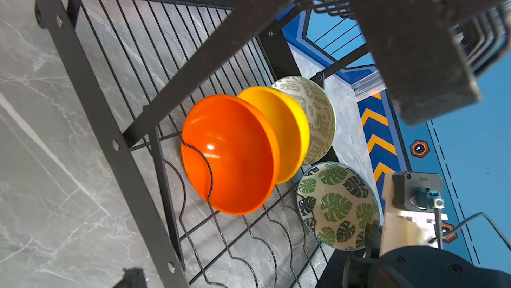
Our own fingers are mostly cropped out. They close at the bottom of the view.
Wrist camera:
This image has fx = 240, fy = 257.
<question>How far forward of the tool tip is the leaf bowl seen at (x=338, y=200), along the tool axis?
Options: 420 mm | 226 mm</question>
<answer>226 mm</answer>
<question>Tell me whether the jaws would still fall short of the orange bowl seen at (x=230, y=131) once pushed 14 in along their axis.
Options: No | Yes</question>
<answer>No</answer>
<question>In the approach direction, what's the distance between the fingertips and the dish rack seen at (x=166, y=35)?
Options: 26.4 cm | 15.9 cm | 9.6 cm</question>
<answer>26.4 cm</answer>
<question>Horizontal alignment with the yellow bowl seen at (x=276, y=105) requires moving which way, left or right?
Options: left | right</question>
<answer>right</answer>
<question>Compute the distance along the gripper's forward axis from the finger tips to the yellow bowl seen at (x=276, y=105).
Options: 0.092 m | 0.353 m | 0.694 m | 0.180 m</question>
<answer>0.180 m</answer>
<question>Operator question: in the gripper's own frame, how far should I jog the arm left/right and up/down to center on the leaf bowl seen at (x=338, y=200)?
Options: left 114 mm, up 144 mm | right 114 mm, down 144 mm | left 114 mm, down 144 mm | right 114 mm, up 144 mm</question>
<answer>right 114 mm, down 144 mm</answer>
